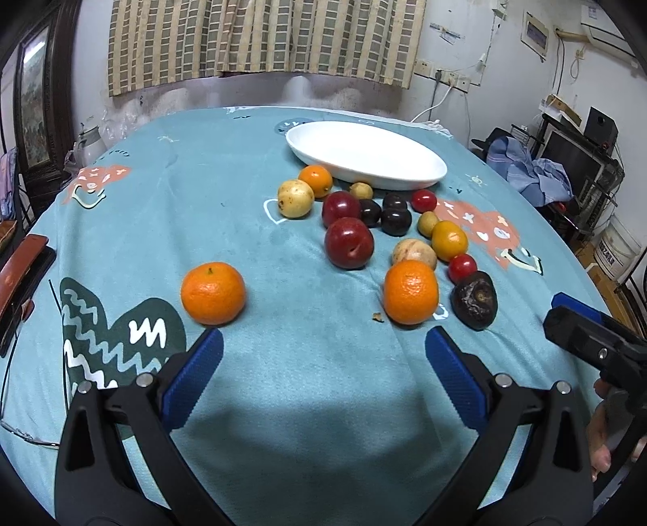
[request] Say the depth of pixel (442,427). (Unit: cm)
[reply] approx. 11 cm
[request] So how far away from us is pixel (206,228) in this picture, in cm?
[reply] approx. 22 cm
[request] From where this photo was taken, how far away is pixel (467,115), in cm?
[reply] approx. 105 cm
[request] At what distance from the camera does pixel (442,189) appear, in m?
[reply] approx. 0.35 m
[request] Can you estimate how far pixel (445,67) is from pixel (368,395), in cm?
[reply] approx. 142 cm
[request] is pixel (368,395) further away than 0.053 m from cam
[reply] yes
